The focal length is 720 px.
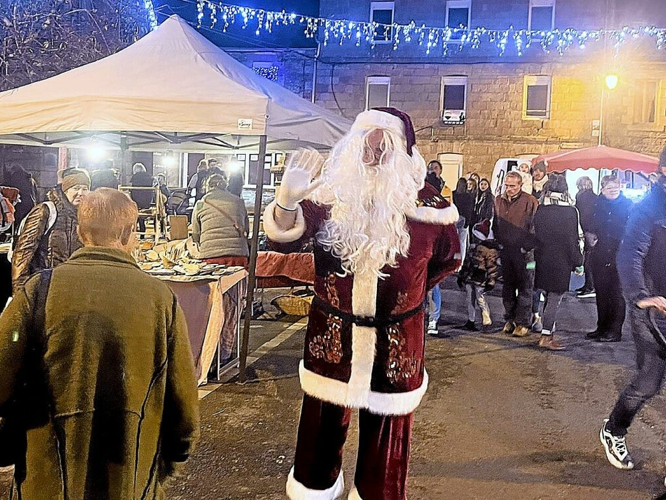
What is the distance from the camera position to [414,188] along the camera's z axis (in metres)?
3.47

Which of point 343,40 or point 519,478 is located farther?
point 343,40

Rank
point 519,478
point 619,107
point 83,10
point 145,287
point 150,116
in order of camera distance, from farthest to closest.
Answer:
point 619,107
point 83,10
point 150,116
point 519,478
point 145,287

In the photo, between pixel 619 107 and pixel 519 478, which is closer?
pixel 519 478

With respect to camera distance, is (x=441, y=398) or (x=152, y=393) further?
(x=441, y=398)

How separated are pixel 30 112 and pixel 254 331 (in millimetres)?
3776

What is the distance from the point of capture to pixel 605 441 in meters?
5.00

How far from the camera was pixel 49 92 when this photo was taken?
6423 mm

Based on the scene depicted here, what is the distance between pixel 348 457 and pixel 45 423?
2902mm

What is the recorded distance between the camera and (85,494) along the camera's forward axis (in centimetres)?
244

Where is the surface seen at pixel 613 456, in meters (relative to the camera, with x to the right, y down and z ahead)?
(1.89, 1.39, 4.92)

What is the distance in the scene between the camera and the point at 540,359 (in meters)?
7.97

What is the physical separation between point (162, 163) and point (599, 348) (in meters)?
20.0

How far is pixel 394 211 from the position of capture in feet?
11.1

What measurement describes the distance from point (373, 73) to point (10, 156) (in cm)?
1143

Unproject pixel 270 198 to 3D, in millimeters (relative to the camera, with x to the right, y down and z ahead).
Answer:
(-2011, -1647, 22848)

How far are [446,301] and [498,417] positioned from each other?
5808mm

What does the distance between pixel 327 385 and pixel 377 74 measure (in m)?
21.0

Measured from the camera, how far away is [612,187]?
30.7ft

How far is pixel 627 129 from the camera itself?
22.5m

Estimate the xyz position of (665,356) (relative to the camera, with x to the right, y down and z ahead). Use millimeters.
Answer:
(2003, 640, 4400)

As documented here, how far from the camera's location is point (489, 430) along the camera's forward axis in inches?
221

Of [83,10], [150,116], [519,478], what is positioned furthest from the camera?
[83,10]
